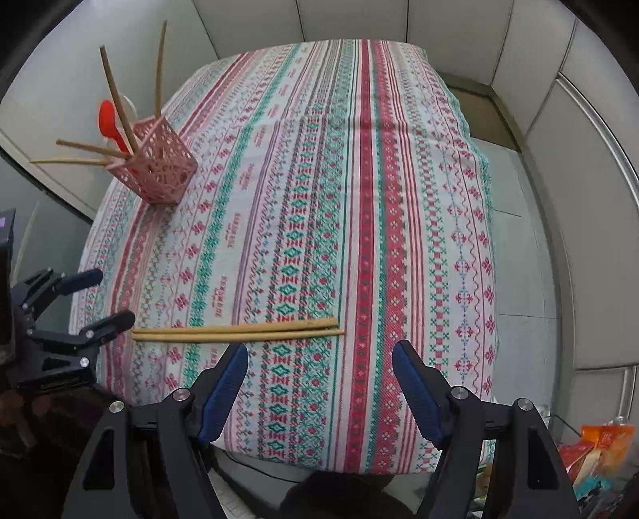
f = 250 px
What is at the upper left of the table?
A pink basket holding utensils
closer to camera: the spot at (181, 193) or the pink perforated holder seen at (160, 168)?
The pink perforated holder seen at (160, 168).
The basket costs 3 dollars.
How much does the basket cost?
3 dollars
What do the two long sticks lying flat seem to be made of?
They seem to be made of wood or bamboo.
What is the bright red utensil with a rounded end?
Spoon
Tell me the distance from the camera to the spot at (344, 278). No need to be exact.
Around 9 inches.
